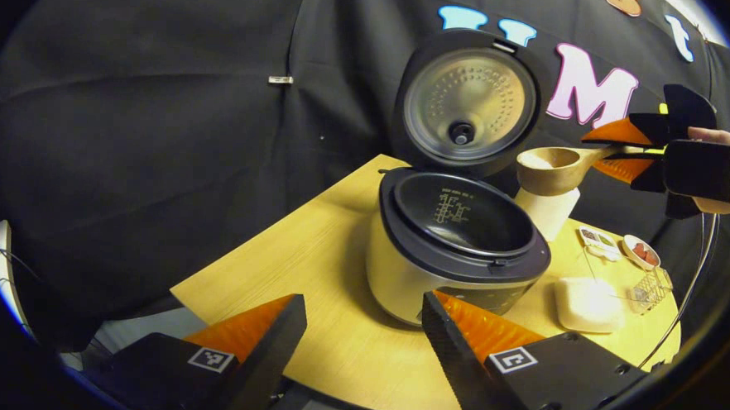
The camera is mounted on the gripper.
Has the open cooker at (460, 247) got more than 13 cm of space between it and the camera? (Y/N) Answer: Y.
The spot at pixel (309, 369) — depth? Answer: I'd estimate 23.8 cm.
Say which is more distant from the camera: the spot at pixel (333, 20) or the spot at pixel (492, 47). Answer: It's the spot at pixel (333, 20).
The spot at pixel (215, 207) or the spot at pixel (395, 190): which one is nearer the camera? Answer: The closer one is the spot at pixel (395, 190).
